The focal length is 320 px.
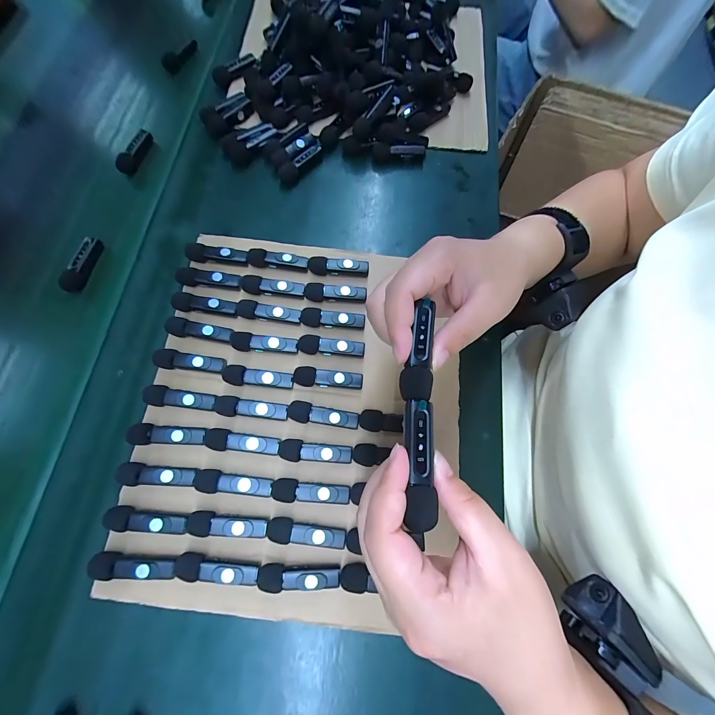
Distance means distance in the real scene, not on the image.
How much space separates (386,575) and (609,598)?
16.1 cm

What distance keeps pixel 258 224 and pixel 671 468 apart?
1.319ft

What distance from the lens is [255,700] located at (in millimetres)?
242

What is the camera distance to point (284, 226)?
36.7 cm

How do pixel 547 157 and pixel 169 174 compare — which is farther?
pixel 547 157

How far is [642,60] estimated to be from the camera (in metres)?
0.55

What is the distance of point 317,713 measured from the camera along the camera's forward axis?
242 millimetres

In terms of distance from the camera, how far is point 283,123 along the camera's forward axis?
41.4 centimetres

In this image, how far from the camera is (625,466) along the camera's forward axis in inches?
7.22

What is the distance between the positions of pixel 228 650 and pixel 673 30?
1.01 metres

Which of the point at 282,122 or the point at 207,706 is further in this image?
the point at 282,122

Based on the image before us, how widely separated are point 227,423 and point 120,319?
185 mm

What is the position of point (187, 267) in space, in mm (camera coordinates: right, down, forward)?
(-178, -94, 333)

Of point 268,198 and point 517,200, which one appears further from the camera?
point 517,200

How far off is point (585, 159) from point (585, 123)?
5.6 cm

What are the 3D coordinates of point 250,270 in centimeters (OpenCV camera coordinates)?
(-11.7, -9.5, 34.8)

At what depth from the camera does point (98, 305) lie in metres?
0.36

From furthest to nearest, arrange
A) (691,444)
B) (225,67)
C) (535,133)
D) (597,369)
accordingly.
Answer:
(535,133) → (225,67) → (597,369) → (691,444)

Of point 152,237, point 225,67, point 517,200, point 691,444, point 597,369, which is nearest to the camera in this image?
point 691,444

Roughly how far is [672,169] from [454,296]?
0.667 ft

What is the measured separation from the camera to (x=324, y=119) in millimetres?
409

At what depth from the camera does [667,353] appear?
7.10 inches

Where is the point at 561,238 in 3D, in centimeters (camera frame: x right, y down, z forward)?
(16.4, -9.5, 25.5)
